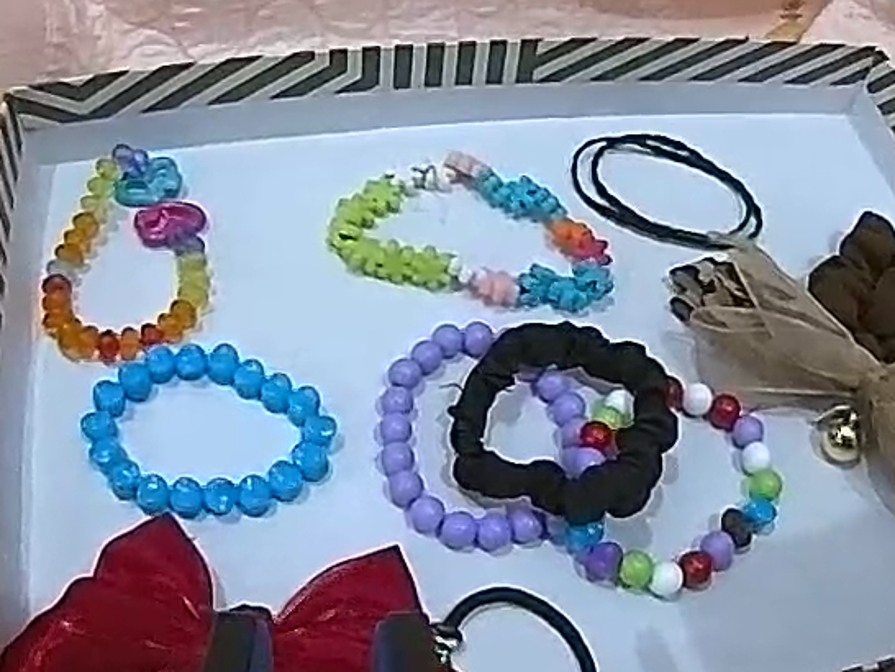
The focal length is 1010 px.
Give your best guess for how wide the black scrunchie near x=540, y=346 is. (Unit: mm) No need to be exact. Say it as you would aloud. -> Fifty-nine millimetres
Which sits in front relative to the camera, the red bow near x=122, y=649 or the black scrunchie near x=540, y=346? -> The red bow
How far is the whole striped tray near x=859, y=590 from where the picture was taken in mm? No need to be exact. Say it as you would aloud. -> Two hundred fifty-five millimetres
